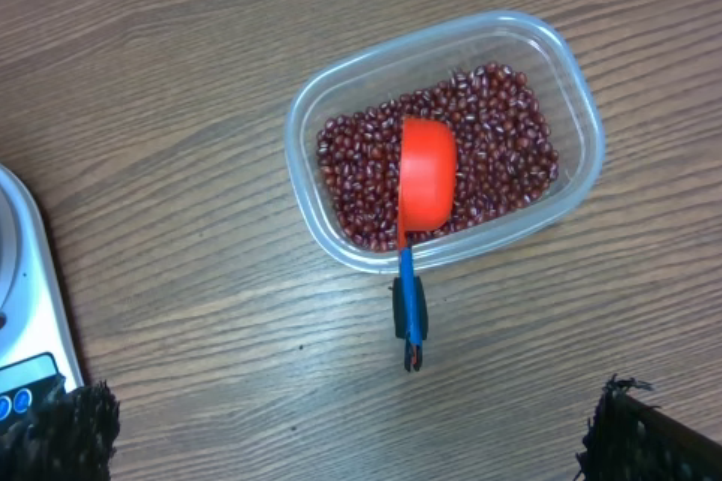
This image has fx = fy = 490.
(1) What distance separates the orange scoop from the camera in cm? No need to be exact.
Solution: 25
(2) How far does the camera sit from the bowl seen at x=510, y=38 in cm? No need to be exact.
Solution: 26
(3) How long is the orange scoop, measured along its longest visible side in cm? No need to be exact.
Solution: 6
(4) Give your best guess for how wide the orange scoop is. (in cm) No need to be exact.
Solution: 3
